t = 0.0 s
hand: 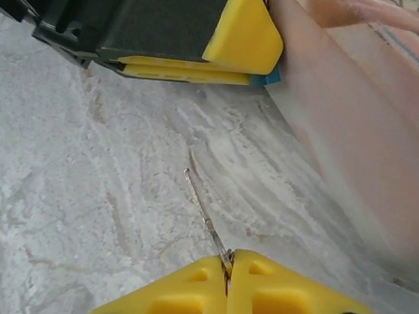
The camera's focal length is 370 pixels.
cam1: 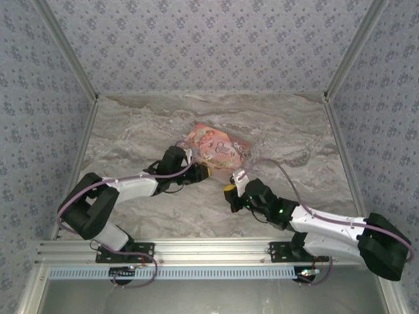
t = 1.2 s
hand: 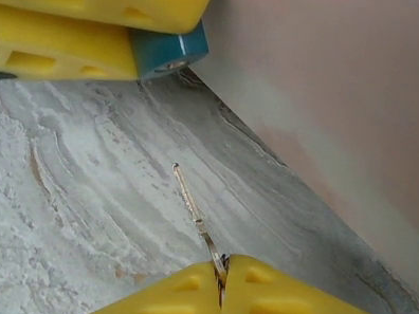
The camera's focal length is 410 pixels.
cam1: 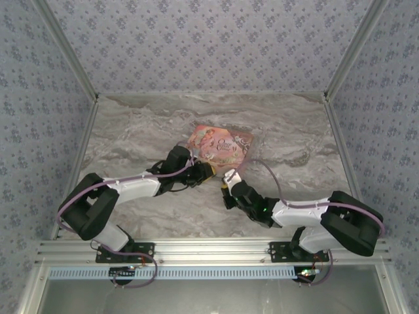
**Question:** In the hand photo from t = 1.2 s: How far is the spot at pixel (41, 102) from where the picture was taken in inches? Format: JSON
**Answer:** {"value_in": 7.3}

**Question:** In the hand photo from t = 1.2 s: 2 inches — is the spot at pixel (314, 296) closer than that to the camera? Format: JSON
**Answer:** {"value": false}

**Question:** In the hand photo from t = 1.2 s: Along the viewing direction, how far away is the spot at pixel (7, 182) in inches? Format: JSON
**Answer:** {"value_in": 6.7}

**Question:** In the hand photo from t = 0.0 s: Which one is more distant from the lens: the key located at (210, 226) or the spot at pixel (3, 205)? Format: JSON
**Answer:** {"value": "spot at pixel (3, 205)"}

